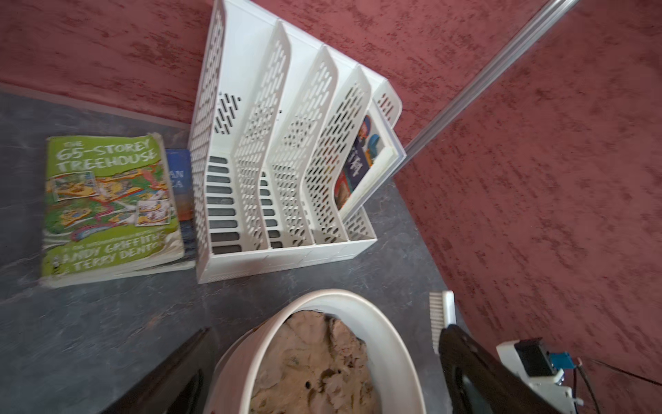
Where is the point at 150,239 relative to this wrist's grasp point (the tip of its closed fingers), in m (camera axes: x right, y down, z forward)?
(-0.234, -0.008, 0.211)

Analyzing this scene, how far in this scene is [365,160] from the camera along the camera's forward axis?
1.351 feet

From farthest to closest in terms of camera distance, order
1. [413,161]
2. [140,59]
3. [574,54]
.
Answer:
[413,161], [574,54], [140,59]

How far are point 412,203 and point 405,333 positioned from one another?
47.2 cm

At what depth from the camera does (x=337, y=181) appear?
50.5 centimetres

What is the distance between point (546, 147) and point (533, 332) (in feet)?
1.456

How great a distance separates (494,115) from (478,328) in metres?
0.593

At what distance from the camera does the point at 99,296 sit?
28.6 cm

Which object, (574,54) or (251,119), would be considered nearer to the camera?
(251,119)

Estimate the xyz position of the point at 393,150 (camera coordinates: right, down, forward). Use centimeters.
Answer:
(10.9, -8.7, 38.8)

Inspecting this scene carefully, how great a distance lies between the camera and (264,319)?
376mm

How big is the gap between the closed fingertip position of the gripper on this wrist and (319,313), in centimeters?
23.2

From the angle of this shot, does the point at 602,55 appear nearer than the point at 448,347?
No

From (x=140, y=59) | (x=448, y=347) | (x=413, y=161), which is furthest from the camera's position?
(x=413, y=161)

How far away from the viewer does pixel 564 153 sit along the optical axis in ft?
1.847

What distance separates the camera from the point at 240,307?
0.365 m

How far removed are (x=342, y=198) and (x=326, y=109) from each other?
17.3cm

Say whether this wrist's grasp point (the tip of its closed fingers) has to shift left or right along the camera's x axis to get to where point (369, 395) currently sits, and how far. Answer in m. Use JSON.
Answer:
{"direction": "right", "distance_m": 0.051}

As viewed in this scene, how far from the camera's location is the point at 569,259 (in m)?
0.551

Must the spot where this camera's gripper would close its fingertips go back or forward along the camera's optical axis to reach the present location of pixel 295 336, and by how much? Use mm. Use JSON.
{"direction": "forward", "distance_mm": 186}

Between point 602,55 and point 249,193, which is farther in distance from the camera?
point 602,55

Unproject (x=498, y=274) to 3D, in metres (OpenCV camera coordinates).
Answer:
(0.482, 0.181, 0.659)

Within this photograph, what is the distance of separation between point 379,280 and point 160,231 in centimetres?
45.1

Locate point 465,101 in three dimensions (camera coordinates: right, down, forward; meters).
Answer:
(0.432, -0.305, 0.729)

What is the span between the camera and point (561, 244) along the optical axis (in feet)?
1.849

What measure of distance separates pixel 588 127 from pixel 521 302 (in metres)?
0.427

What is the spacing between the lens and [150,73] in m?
0.419
